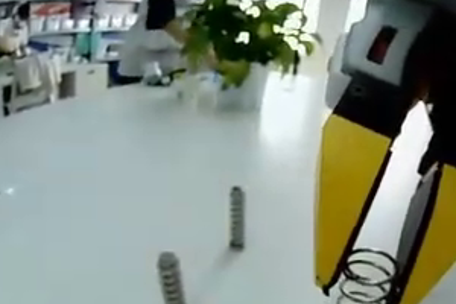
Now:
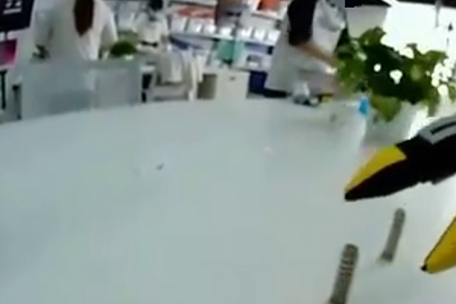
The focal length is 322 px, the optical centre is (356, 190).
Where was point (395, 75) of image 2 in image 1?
[243, 37]
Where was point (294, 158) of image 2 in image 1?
[136, 147]
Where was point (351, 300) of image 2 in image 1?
out of view
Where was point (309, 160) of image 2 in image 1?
[152, 146]
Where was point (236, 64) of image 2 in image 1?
[95, 57]
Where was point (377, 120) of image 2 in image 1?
[227, 87]
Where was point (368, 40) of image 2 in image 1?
[212, 4]
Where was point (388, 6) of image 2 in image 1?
out of view
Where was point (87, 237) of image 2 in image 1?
out of view
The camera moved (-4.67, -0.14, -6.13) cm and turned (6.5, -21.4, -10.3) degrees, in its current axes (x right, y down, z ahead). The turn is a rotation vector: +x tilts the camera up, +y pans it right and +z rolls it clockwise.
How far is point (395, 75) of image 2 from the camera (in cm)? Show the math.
Match in image 1: (243, 37)
Lens distortion: too large to triangulate
Depth: about 86.2 cm
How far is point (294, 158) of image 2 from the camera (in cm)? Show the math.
Match in image 1: (136, 147)
Lens distortion: too large to triangulate
Depth: about 62.6 cm
